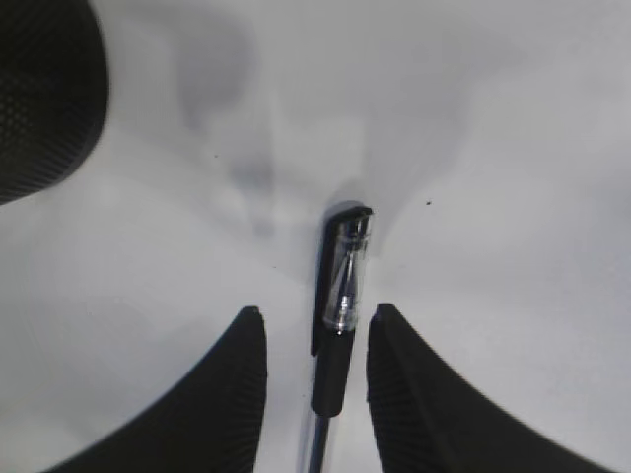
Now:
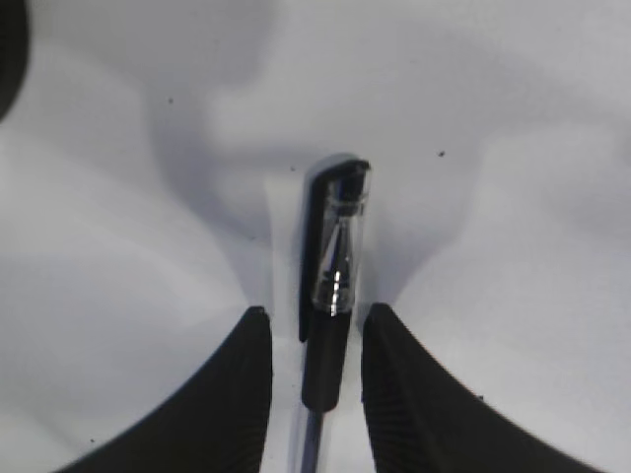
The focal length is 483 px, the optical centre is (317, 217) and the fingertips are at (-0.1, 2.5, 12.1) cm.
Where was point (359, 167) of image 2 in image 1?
[364, 212]
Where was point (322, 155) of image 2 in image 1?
[336, 201]
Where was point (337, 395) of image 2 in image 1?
[341, 402]
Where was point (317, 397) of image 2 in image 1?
[324, 404]
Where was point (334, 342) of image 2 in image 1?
[341, 356]
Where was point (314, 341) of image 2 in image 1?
[324, 355]
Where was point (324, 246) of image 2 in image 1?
[335, 275]
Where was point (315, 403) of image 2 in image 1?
[323, 409]
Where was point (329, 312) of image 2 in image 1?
[337, 330]
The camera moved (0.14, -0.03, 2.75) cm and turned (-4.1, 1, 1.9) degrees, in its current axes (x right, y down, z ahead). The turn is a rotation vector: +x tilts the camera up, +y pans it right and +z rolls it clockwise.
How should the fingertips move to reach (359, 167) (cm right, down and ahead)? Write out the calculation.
Match in image 1: (364, 212)
Lens distortion: small
With the camera's turn undone = (364, 212) rotated by (4.1, -1, -1.9) degrees = (355, 176)
Disparity in y = 176 - 167 = 9 px, too small to triangulate
Depth: about 10.5 cm
Right of the camera = (x - centre x) * depth / focal length = (359 - 317) * 10.5 / 483 = 0.9 cm
Down from the camera = (y - centre y) * depth / focal length = (167 - 217) * 10.5 / 483 = -1.1 cm
From the fingertips = (right, down, depth) - fingertips = (0.9, -1.1, 10.5) - (-0.1, 2.5, 12.1) = (1.0, -3.6, -1.6) cm
Would closing now pinch that exact spot? no
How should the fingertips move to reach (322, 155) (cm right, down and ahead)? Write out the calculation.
Match in image 1: (336, 201)
Lens distortion: small
With the camera's turn undone = (336, 201) rotated by (4.1, -1, -1.9) degrees = (327, 166)
Disparity in y = 166 - 155 = 11 px
Pixels from centre = 166 - 217 = -51 px
Depth = (focal length * move down - pixels from centre * move ahead) / disparity = (483 * (-0.03) - (-51) * 2.75) / 11 = (-14.49 - (-140.25)) / 11 = 125.76 / 11 = 11.4 cm
Right of the camera = (x - centre x) * depth / focal length = (322 - 317) * 11.4 / 483 = 0.1 cm
Down from the camera = (y - centre y) * depth / focal length = (155 - 217) * 11.4 / 483 = -1.5 cm
From the fingertips = (right, down, depth) - fingertips = (0.1, -1.5, 11.4) - (-0.1, 2.5, 12.1) = (0.2, -4.0, -0.7) cm
Would closing now pinch that exact spot? no
